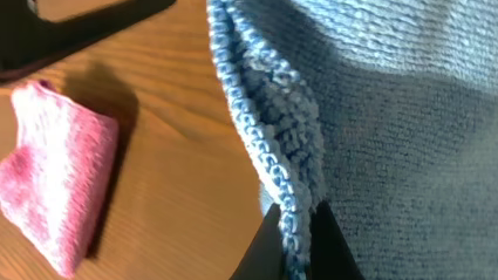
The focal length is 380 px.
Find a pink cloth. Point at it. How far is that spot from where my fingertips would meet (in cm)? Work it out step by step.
Where the fingertips would meet: at (295, 230), depth ≈ 9.5 cm
Pink cloth: at (48, 181), depth ≈ 33.8 cm
Forward = object depth - fingertip depth = 33.8 - 9.5 = 24.3 cm
Right of the fingertips ≈ -22.2 cm
Down from the fingertips ≈ 4.6 cm
Straight-line distance = √(forward² + right² + down²) = √(24.3² + (-22.2)² + 4.6²) = 33.2 cm
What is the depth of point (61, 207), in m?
0.31
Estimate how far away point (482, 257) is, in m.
0.13
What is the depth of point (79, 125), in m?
0.31
